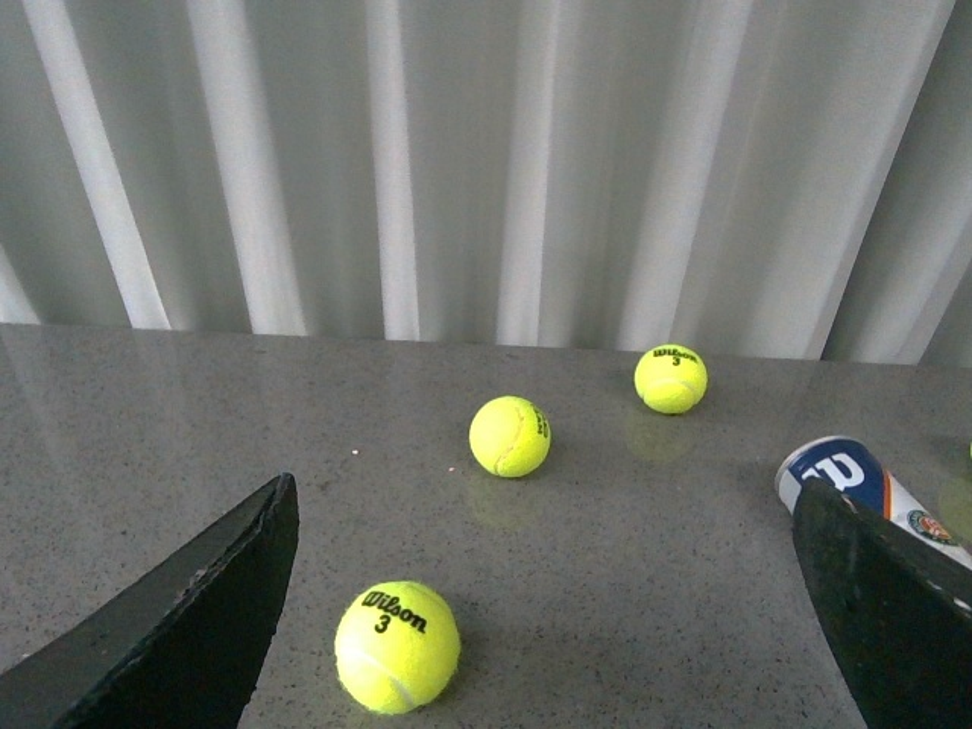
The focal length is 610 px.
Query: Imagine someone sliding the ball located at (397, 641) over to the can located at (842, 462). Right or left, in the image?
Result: right
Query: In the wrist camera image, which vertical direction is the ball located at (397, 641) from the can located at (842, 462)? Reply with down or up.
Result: down
